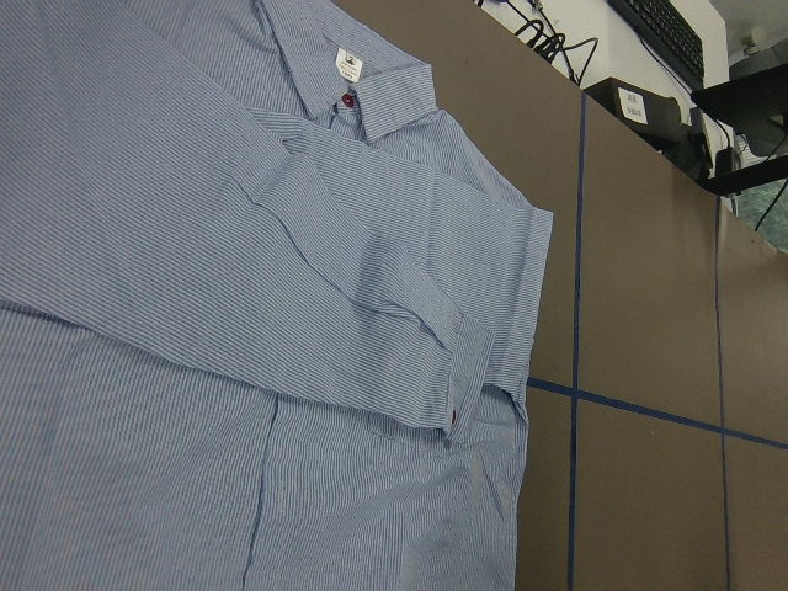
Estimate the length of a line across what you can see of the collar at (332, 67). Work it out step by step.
Actual size ~ 15.0 cm
Endpoints: (271, 28), (415, 120)
Size in the image = sqrt((415 - 271)**2 + (120 - 28)**2) = 171 px
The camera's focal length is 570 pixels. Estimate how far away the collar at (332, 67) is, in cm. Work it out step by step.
Distance from the camera = focal length * actual size / size in the image = 570 * 15.0 / 171 = 50.0 cm
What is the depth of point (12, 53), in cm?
33.6
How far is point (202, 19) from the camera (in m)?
0.419
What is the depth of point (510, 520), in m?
0.550
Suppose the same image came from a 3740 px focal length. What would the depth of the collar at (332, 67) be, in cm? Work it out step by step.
Distance from the camera = focal length * actual size / size in the image = 3740 * 15.0 / 171 = 328.1 cm
